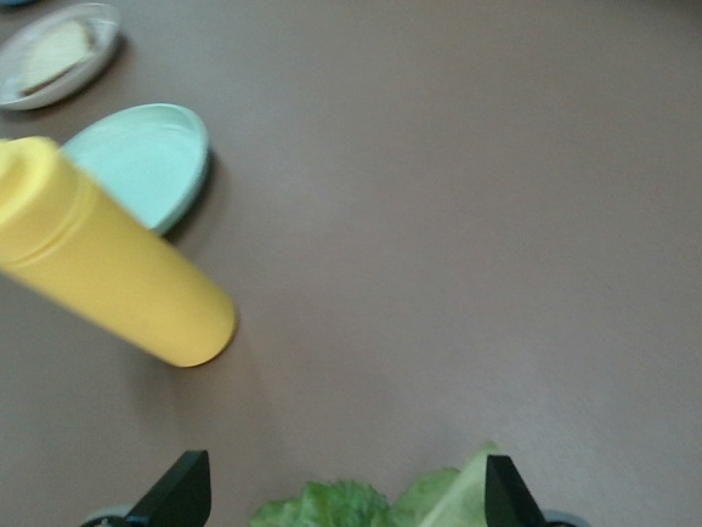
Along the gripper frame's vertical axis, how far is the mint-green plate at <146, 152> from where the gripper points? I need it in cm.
Up by 16.5 centimeters.
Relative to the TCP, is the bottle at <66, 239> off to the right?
No.
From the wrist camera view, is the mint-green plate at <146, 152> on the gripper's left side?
Yes.
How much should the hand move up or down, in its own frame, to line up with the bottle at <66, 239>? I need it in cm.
Up by 7.8 centimeters.
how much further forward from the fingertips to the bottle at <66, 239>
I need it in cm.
5.9 centimeters.
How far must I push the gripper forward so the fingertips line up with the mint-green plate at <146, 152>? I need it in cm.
32.9 centimeters.
